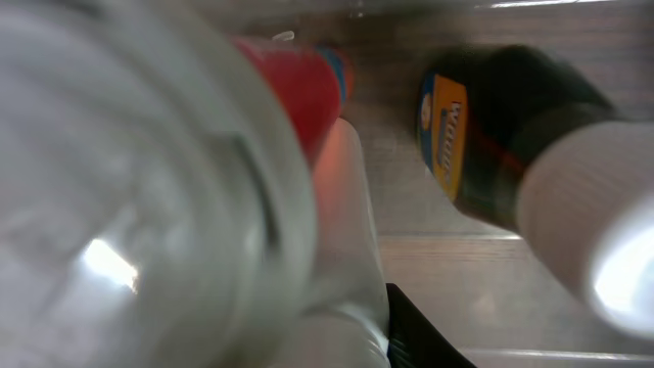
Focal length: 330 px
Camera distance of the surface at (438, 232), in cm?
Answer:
17.9
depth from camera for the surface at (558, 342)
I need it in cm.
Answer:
20.5
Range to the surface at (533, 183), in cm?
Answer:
6.0
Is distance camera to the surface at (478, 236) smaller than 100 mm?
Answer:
No
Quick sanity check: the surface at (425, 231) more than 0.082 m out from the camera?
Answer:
Yes
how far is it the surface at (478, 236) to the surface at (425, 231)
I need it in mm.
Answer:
29
